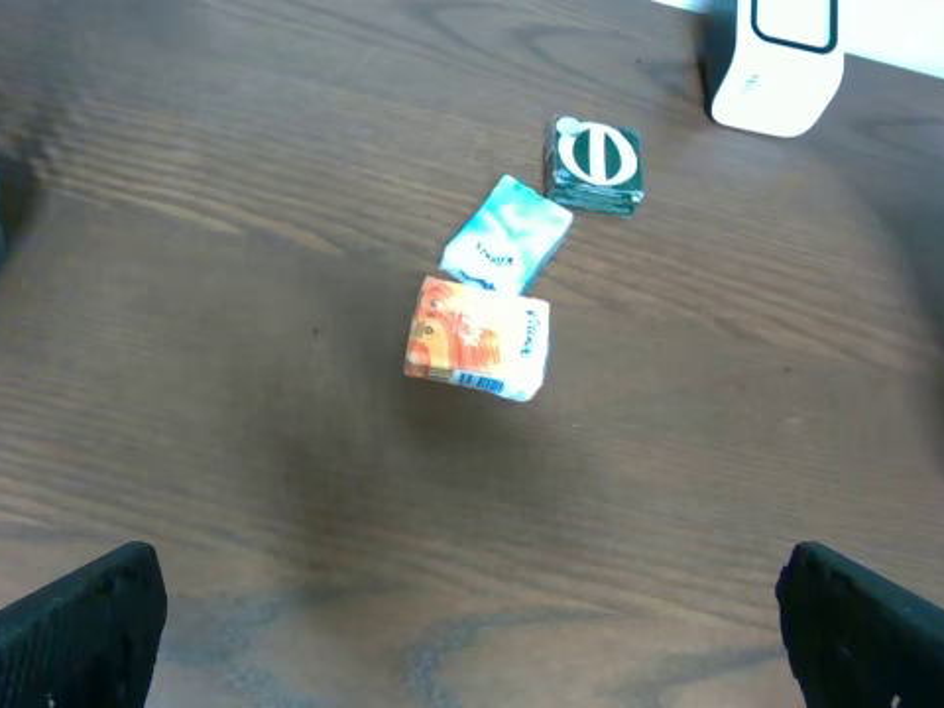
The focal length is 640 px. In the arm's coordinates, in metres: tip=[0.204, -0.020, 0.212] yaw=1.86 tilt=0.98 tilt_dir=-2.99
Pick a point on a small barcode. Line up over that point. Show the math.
Small barcode: at (490, 384)
Going straight down, the gripper lands at: (362, 665)
Error right in the image ≈ 0.056 m
Error up in the image ≈ 0.139 m
Image right, in the arm's axes = (cos(yaw), sin(yaw)) = (cos(1.86), sin(1.86)) = (-0.285, 0.958)
Image up, in the arm's axes = (-sin(yaw), cos(yaw)) = (-0.958, -0.285)
Move = error right × image right + error up × image up = 0.056 × (-0.285, 0.958) + 0.139 × (-0.958, -0.285) = (-0.149, 0.014) m
Goal = tip + move = (0.204, -0.020) + (-0.149, 0.014) = (0.055, -0.006) m
Length of the move = √((-0.149)² + 0.014²) = 0.150 m
Lined up to begin with (within 0.02 m)? 0.150 ≥ 0.02, so no
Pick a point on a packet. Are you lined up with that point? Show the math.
Packet: at (498, 252)
Going straight down, the gripper lands at: (362, 665)
Error right in the image ≈ 0.058 m
Error up in the image ≈ 0.217 m
Image right, in the arm's axes = (cos(yaw), sin(yaw)) = (cos(1.86), sin(1.86)) = (-0.285, 0.958)
Image up, in the arm's axes = (-sin(yaw), cos(yaw)) = (-0.958, -0.285)
Move = error right × image right + error up × image up = 0.058 × (-0.285, 0.958) + 0.217 × (-0.958, -0.285) = (-0.224, -0.006) m
Goal = tip + move = (0.204, -0.020) + (-0.224, -0.006) = (-0.020, -0.026) m
Length of the move = √((-0.224)² + (-0.006)²) = 0.224 m
Lined up (within 0.02 m)? 0.224 ≥ 0.02, so no
